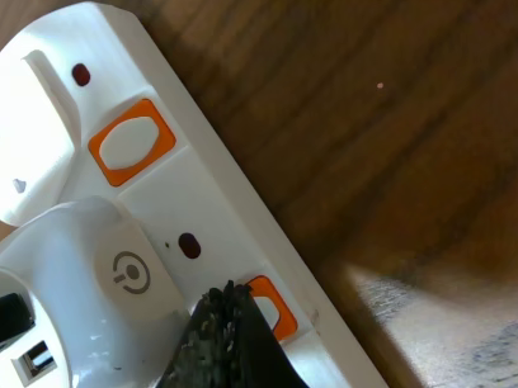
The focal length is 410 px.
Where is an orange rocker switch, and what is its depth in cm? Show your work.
Position in the image: (132, 142)
Opposite edges: (99, 166), (163, 119)
Size in the image = √((163 - 99)² + (166 - 119)²) = 79 px
Actual size ≈ 2.2 cm
Depth = focal length × actual size / size in the image = 410 × 2.2 / 79 = 11.4 cm
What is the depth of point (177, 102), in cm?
11.3
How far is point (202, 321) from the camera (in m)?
0.080
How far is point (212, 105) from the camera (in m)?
0.120
